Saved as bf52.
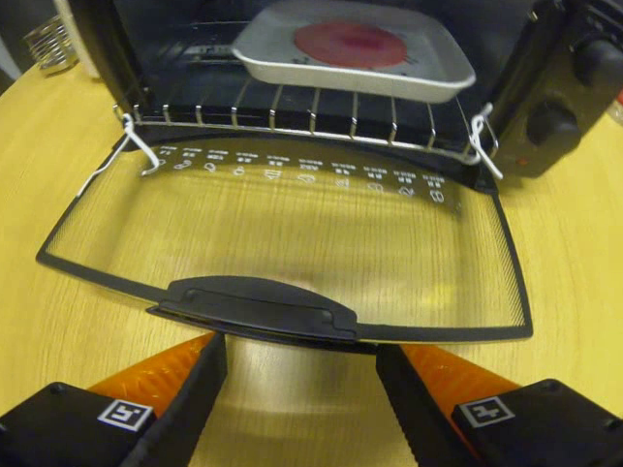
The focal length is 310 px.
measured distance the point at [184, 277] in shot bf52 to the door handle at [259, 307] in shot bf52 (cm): 5.7
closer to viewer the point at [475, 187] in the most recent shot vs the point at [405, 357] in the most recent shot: point at [405, 357] in the most recent shot
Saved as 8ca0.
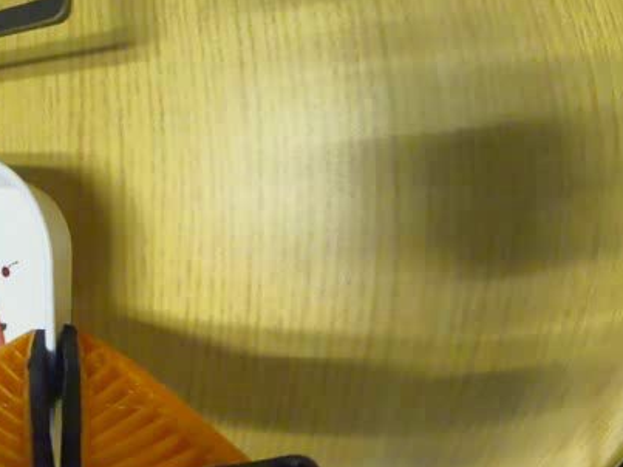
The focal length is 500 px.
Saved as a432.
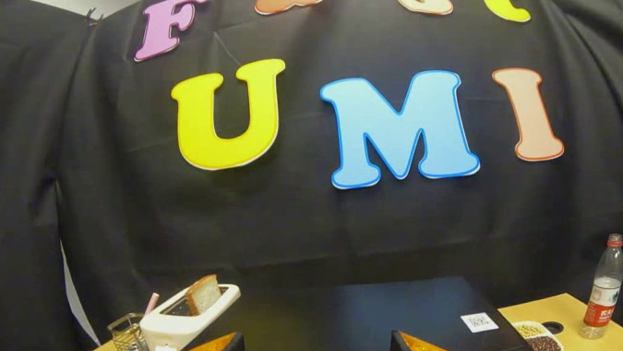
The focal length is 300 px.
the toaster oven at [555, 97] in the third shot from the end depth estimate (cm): 12.0
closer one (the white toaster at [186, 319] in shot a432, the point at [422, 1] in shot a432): white toaster at [186, 319] in shot a432
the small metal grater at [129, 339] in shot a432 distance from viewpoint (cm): 39.5
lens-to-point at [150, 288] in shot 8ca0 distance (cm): 16.5
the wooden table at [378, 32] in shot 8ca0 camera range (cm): 14.1
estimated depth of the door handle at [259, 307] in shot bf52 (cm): 13.0
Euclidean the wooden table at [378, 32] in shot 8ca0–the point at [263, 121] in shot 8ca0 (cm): 4.8
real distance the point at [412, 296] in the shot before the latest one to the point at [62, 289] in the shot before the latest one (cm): 10.7
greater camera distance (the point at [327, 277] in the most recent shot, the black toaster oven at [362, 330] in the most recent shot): point at [327, 277] in the most recent shot
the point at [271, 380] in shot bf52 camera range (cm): 14.4
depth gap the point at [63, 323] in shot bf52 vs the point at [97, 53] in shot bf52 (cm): 2.0
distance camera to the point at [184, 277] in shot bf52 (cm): 16.1
